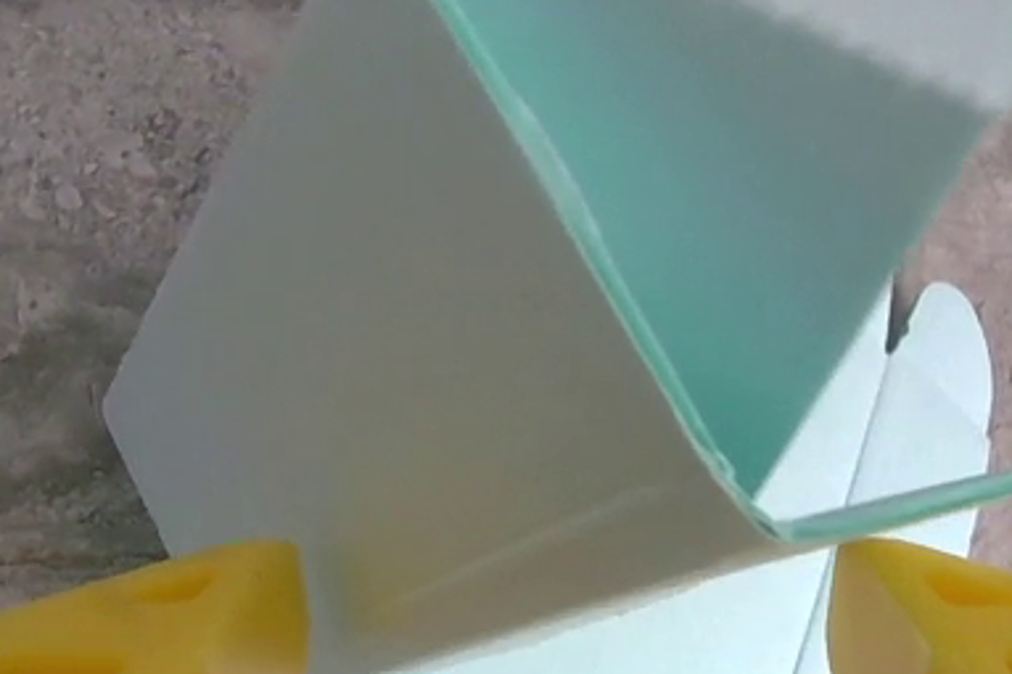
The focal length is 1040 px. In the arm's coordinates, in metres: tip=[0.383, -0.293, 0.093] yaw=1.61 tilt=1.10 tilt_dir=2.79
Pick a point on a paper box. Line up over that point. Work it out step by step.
Paper box: at (484, 366)
Going straight down, the gripper lands at: (240, 671)
Offset right in the image: about -0.024 m, after correcting for the viewing angle (in raw pixels, the point is right of the landing spot)
Offset up in the image: about 0.009 m
Image right, in the arm's axes = (cos(yaw), sin(yaw)) = (cos(1.61), sin(1.61)) = (-0.039, 0.999)
Image up, in the arm's axes = (-sin(yaw), cos(yaw)) = (-0.999, -0.039)
Move = offset right * image right + offset up * image up = -0.024 * (-0.039, 0.999) + 0.009 * (-0.999, -0.039) = (-0.008, -0.024) m
Target = tip + move = (0.383, -0.293) + (-0.008, -0.024) = (0.375, -0.317) m
Length of the move = sqrt((-0.008)^2 + (-0.024)^2) = 0.025 m
Lined up already (within 0.02 m)? 0.025 >= 0.02, so no
